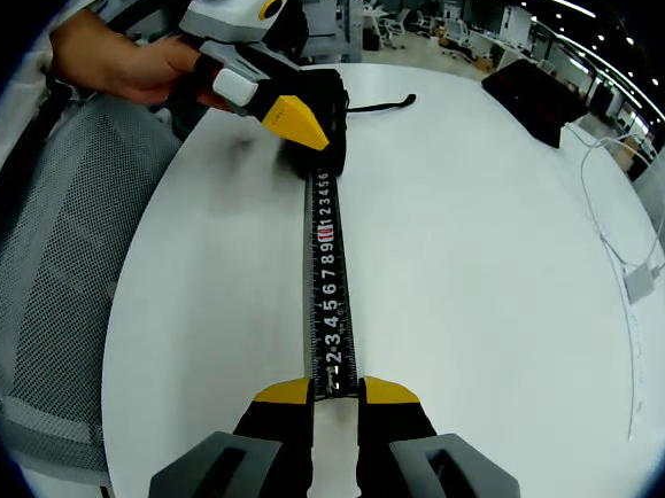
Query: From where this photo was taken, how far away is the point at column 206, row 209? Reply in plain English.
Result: Close to 19.9 centimetres.
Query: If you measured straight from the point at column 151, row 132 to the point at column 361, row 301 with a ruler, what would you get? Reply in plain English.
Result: About 34.0 centimetres apart.
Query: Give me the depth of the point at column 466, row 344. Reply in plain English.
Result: I'd estimate 13.3 centimetres.
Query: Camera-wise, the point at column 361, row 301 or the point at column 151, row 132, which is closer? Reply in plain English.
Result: That would be the point at column 361, row 301.
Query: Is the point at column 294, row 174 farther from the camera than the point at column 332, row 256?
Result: yes
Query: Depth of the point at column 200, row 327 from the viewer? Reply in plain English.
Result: The camera is 14.5 centimetres from the point at column 200, row 327.
